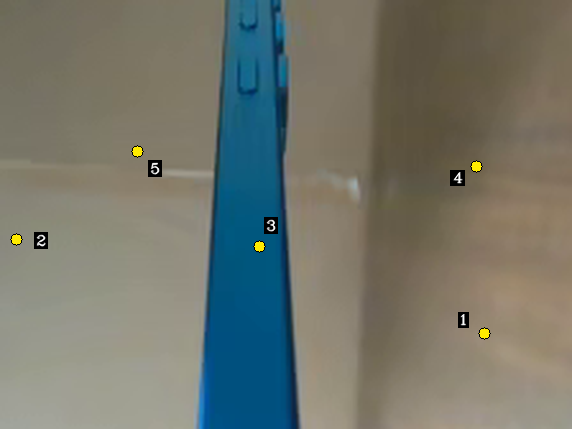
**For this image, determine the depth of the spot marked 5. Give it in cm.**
Around 85.1 centimeters.

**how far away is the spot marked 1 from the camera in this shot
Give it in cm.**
Its depth is about 56.2 centimeters.

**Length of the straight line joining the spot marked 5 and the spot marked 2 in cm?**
About 15.1 centimeters.

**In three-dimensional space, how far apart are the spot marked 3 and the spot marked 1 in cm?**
That's roughly 49.5 centimeters.

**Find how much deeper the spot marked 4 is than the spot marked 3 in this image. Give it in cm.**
49.9 centimeters.

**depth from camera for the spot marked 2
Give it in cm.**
Roughly 84.0 centimeters.

